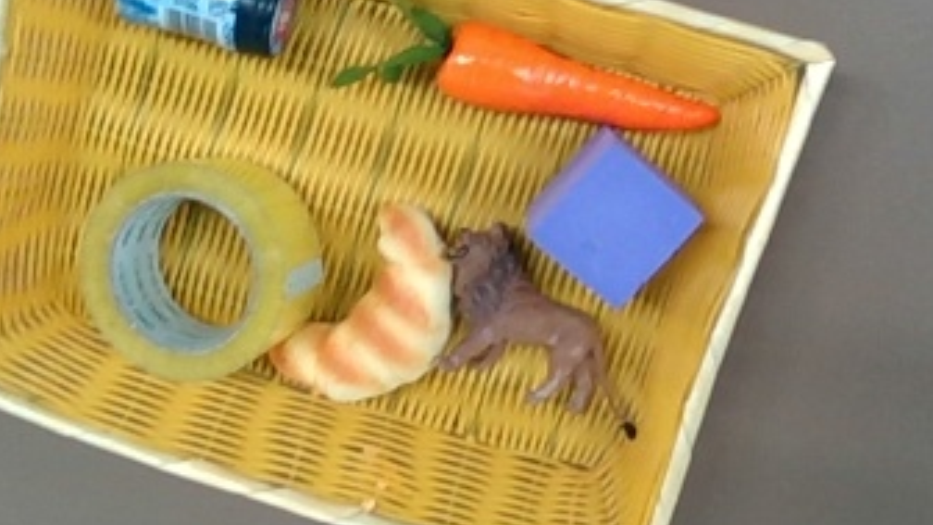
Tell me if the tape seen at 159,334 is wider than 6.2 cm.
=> yep
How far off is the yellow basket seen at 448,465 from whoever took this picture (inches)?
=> 22.8 in
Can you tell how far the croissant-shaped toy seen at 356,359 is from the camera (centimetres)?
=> 55.7 cm
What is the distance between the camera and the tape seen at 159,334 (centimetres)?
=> 55.2 cm
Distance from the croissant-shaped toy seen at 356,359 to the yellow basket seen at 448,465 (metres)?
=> 0.079 m
